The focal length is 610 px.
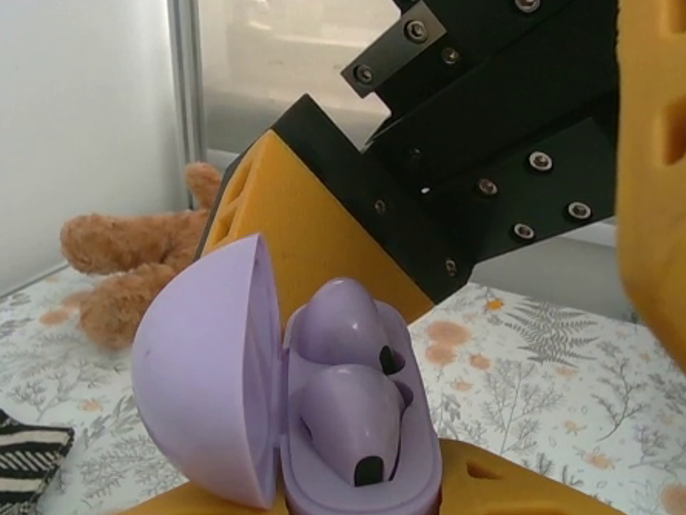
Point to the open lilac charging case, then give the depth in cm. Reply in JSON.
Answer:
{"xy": [361, 500], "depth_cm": 7.0}

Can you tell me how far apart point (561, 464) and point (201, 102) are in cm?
69.6

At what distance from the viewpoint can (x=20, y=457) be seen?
0.443 meters

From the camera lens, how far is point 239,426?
6.7cm

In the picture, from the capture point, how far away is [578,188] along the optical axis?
0.427ft

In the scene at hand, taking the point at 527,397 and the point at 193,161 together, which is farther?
the point at 193,161

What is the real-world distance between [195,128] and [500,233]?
82.2cm

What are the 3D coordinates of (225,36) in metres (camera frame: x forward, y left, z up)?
(0.895, 0.173, 0.327)

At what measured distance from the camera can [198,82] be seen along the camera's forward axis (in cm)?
88.8

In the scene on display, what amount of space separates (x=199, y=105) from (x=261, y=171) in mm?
820

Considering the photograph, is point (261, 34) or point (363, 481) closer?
point (363, 481)

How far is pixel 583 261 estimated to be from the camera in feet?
2.582

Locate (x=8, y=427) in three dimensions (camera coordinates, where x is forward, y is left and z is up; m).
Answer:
(0.472, 0.260, -0.132)

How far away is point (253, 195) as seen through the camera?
128 mm

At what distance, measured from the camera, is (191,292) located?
7.8 cm

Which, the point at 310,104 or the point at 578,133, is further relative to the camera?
the point at 310,104

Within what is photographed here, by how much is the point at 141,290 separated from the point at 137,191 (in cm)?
35.3

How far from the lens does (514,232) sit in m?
0.147
